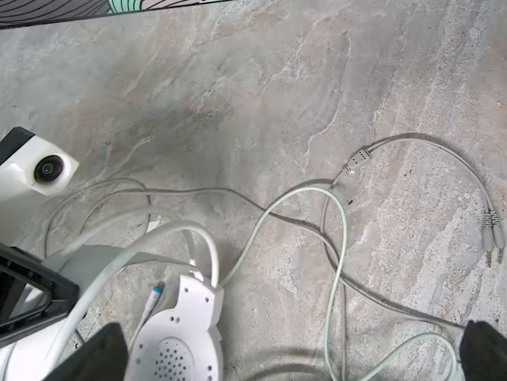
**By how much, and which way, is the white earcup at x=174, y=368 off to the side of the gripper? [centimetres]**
Left by 10.2 cm.

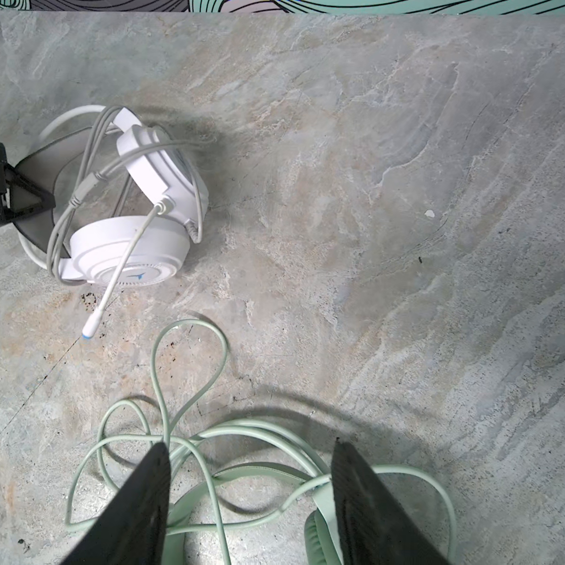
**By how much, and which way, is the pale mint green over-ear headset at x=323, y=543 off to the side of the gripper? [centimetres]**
Right by 4.4 cm.

